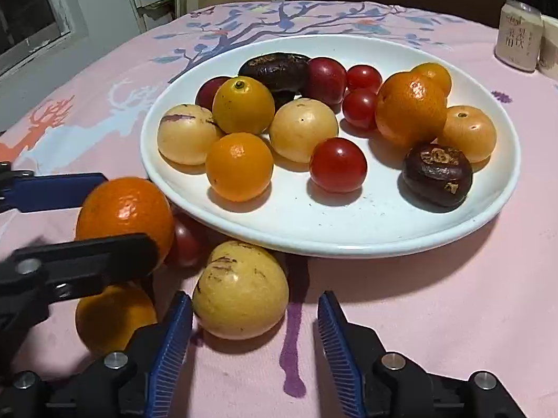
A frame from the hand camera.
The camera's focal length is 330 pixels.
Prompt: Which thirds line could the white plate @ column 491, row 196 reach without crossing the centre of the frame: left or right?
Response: right

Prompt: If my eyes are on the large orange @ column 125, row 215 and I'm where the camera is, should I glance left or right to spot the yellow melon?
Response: right

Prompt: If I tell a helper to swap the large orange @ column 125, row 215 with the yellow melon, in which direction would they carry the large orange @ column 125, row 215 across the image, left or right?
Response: right

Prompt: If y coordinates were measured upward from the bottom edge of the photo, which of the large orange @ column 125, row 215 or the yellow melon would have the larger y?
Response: the large orange

